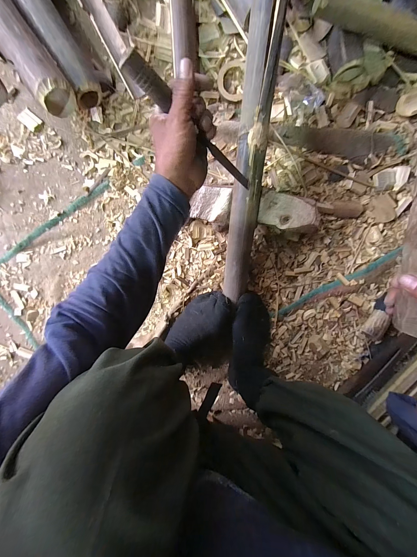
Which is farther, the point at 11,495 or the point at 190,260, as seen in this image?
the point at 190,260

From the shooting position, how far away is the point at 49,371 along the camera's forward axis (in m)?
0.211

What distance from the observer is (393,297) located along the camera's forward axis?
10.93 inches

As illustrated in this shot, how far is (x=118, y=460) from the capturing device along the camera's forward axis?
123mm

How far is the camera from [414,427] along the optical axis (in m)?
0.280

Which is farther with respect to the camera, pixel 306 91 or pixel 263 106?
pixel 306 91

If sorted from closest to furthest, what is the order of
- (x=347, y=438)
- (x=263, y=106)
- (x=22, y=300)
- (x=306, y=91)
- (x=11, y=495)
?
(x=11, y=495) → (x=347, y=438) → (x=263, y=106) → (x=306, y=91) → (x=22, y=300)

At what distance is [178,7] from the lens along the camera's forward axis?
0.401 m

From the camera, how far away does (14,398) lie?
17.9 centimetres

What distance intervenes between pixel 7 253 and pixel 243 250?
535 millimetres

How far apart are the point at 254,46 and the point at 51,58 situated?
0.348 m

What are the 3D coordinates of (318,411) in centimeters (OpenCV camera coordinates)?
(14.3, 17.2, 29.6)

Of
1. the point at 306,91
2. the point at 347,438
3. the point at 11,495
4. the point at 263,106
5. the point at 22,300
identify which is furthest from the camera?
the point at 22,300

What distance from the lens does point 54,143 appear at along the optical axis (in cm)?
49.6

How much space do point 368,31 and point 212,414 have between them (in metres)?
0.860

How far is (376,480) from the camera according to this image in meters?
0.210

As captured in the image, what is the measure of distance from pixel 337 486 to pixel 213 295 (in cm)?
36.0

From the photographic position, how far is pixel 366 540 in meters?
0.185

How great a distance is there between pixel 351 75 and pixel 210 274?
0.509m

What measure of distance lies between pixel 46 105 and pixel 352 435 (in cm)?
65.6

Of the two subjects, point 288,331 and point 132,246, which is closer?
point 132,246

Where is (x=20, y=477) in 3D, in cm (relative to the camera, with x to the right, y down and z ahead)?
(-9.0, 9.4, 11.5)

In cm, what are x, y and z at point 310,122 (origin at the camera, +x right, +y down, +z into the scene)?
(22.0, -33.6, 46.8)
